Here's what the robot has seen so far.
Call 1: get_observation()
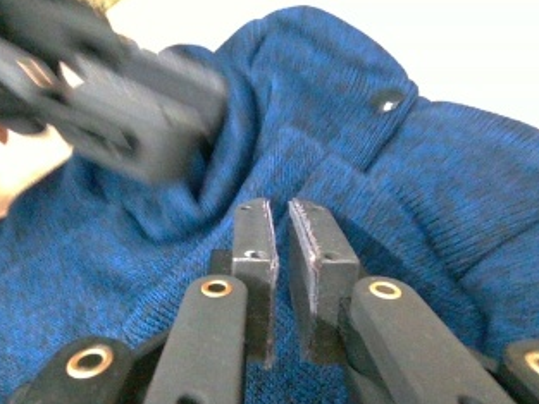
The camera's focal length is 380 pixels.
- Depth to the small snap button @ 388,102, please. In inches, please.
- 4.6 inches
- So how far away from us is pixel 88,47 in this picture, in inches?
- 5.4 inches
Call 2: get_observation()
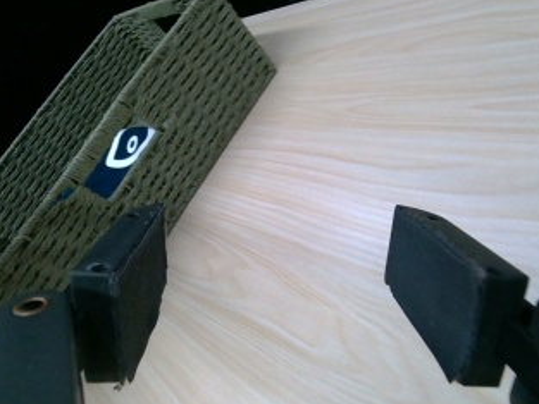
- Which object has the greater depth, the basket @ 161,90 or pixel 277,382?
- the basket @ 161,90
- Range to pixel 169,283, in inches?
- 13.6 inches
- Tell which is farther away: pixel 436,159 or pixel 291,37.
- pixel 291,37
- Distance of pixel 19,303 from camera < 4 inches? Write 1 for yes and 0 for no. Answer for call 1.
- 0
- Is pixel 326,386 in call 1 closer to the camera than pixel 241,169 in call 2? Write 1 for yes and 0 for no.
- 1
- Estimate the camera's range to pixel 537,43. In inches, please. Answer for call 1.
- 6.2 inches
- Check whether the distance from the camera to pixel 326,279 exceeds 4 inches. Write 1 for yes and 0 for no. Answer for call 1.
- 0
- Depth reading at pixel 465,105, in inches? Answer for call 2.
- 10.7 inches
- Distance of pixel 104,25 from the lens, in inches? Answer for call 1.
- 5.5 inches
